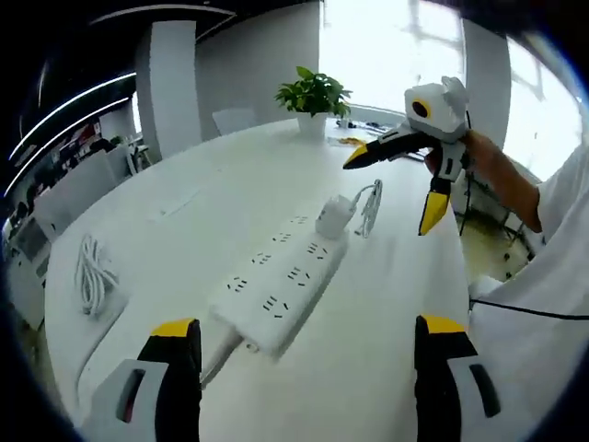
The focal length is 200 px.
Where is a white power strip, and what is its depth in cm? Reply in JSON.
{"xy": [262, 303], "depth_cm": 17.5}
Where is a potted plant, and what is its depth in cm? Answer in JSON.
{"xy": [316, 96], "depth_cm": 69.9}
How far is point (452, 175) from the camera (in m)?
0.168
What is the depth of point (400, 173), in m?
0.514
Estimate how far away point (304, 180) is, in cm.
44.9
